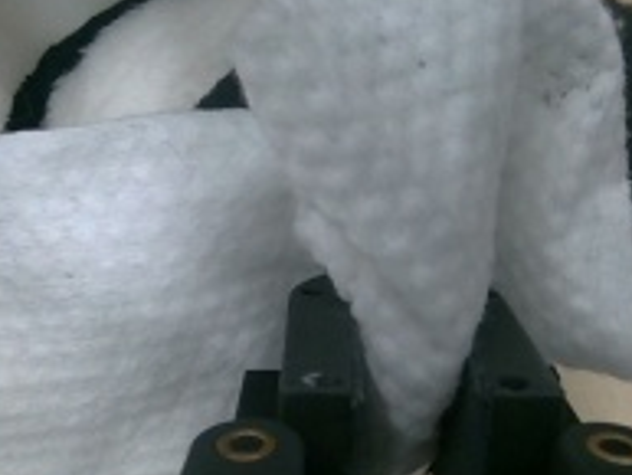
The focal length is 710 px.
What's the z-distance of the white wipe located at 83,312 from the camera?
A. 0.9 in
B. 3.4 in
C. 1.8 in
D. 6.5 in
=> B
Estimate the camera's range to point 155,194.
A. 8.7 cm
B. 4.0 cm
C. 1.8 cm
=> A
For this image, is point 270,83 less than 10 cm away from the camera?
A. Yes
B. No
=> A
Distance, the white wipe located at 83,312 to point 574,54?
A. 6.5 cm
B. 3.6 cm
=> A
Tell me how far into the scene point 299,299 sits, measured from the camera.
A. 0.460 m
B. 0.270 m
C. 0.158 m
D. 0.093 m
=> D
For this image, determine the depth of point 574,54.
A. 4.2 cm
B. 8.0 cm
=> B
